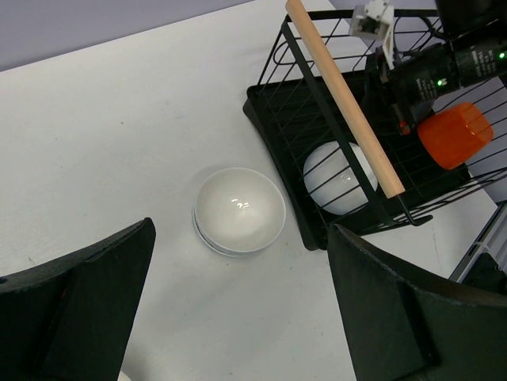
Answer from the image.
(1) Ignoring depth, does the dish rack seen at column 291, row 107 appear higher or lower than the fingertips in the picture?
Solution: In the picture, the dish rack seen at column 291, row 107 appears higher than the fingertips.
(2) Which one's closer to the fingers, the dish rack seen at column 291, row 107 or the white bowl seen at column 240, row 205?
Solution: Go with the white bowl.
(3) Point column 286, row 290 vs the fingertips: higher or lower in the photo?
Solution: Point column 286, row 290 is lower in the photo.
